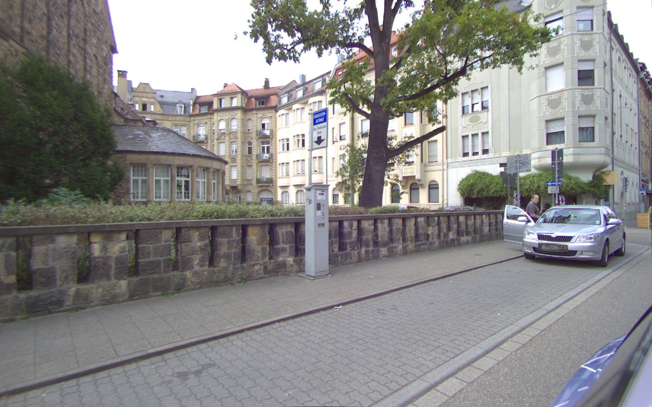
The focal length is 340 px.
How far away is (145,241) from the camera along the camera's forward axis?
5.06 meters

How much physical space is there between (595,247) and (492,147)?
21543mm

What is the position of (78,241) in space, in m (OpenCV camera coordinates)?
(-3.37, 0.56, 4.67)

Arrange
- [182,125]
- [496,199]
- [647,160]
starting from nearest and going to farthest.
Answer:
1. [496,199]
2. [647,160]
3. [182,125]

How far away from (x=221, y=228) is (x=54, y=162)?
6.78 meters

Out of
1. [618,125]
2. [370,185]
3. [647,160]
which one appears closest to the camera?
[370,185]

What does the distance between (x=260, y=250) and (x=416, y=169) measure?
1089 inches

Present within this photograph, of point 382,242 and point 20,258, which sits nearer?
point 20,258

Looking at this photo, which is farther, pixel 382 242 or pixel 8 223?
pixel 382 242

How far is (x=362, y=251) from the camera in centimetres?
808

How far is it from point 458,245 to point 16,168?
1447 centimetres

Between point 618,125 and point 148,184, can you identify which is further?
point 618,125

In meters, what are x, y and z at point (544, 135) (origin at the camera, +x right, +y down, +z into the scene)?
(15.73, -4.38, 23.80)

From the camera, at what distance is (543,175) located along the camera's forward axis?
2341cm

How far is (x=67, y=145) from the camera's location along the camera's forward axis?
9.66 metres

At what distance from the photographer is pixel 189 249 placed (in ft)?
18.0

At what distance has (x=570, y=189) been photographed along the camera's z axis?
22468 mm

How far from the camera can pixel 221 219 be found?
5841 millimetres

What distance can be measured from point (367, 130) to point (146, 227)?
1341 cm

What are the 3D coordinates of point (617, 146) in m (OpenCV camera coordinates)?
(24.13, -4.17, 27.48)

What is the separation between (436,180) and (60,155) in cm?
2809

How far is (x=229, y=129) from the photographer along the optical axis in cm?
5313

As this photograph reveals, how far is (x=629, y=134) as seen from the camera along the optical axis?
105ft
